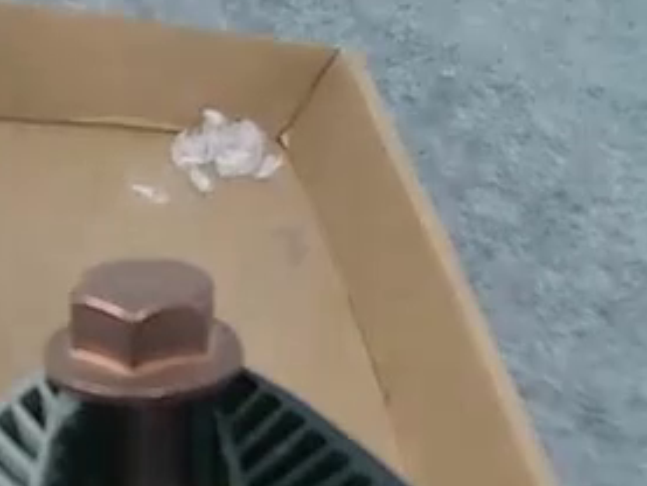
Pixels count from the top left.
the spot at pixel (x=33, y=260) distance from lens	0.308 metres.
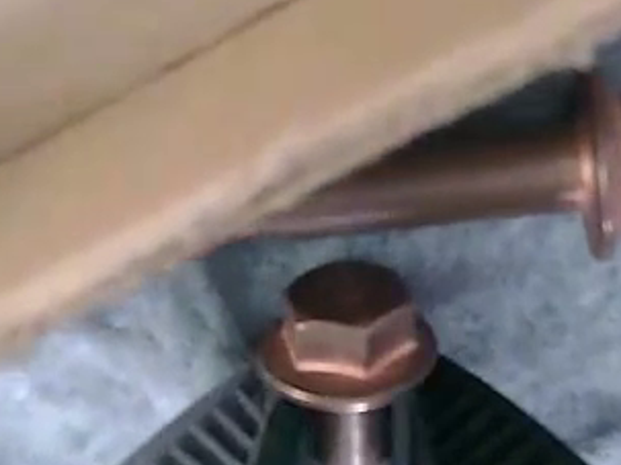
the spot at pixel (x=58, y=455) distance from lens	0.124 metres.
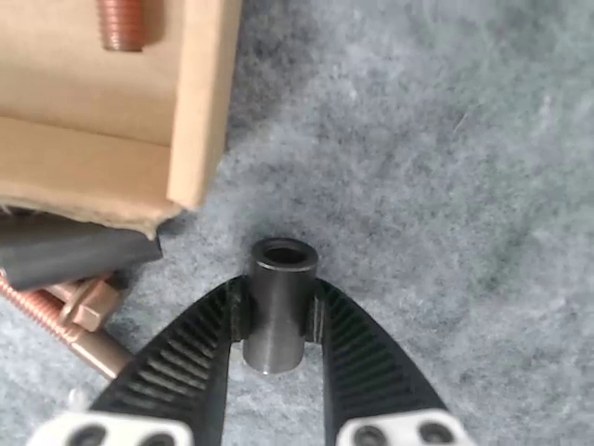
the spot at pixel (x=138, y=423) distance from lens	0.071 metres.
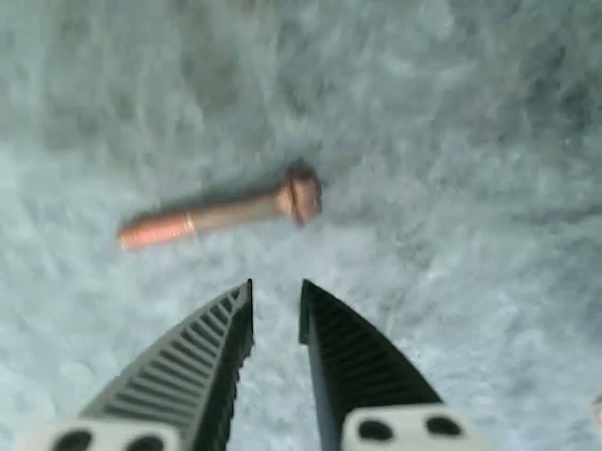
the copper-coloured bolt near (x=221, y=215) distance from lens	0.153 metres.
